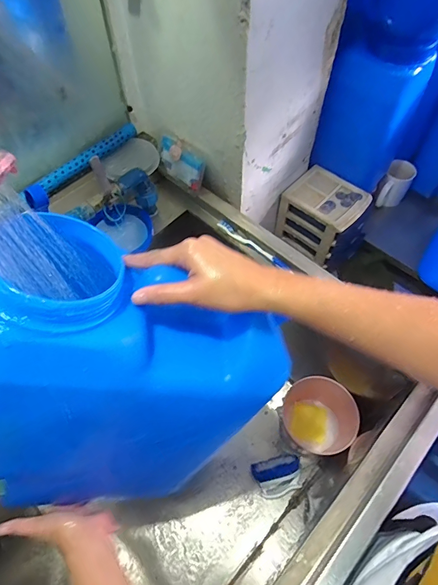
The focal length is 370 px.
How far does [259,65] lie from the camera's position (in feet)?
1.763

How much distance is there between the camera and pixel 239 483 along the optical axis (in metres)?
0.872

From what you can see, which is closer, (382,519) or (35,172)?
(382,519)

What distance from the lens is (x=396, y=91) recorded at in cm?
72.4

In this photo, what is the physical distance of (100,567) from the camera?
0.408m

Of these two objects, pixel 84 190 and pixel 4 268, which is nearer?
pixel 4 268

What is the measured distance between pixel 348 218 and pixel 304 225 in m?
0.108

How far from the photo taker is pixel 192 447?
18.86 inches

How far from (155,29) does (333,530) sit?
76.2 centimetres

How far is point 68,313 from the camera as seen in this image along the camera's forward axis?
0.290 meters

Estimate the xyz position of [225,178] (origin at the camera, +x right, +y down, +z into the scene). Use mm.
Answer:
(13, -220, 725)

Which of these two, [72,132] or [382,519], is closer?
[382,519]

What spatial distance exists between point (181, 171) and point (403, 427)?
22.69 inches

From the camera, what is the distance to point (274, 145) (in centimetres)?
71.6

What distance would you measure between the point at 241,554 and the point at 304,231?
0.737 m

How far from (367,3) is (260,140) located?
0.954 feet

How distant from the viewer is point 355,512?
0.477 meters

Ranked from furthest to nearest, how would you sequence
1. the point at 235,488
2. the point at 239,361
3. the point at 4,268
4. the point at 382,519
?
the point at 235,488
the point at 382,519
the point at 239,361
the point at 4,268

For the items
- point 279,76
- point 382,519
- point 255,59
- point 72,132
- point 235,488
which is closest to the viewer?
point 382,519

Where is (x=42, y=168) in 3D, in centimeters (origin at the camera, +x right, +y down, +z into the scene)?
(-32.2, -22.7, 68.4)

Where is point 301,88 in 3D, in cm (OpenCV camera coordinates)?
(14.6, -36.2, 66.3)

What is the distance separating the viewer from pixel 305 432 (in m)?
0.855

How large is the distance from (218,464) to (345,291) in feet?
2.266
